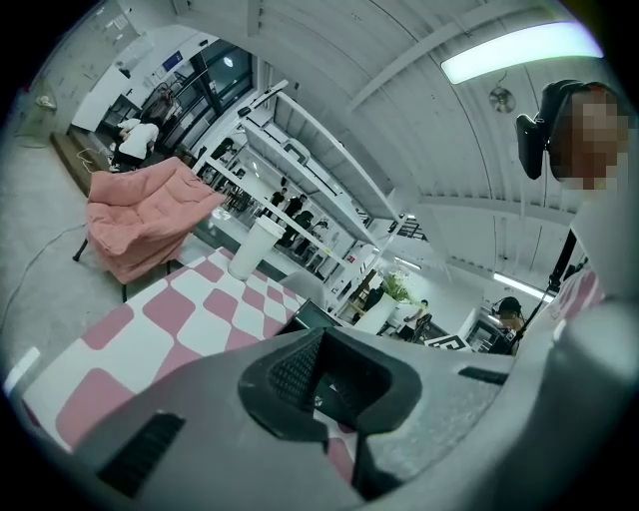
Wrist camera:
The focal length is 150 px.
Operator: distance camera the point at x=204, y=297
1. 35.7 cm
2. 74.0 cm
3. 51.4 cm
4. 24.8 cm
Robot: 4
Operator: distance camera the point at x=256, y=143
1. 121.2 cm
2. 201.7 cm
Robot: 1
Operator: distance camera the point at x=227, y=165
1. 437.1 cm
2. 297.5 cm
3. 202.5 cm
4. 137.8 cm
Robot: 4
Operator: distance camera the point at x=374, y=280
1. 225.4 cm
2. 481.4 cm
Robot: 2
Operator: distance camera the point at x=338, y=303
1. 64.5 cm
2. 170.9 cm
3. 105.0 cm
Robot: 2
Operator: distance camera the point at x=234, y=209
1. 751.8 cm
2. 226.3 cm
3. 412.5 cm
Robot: 3
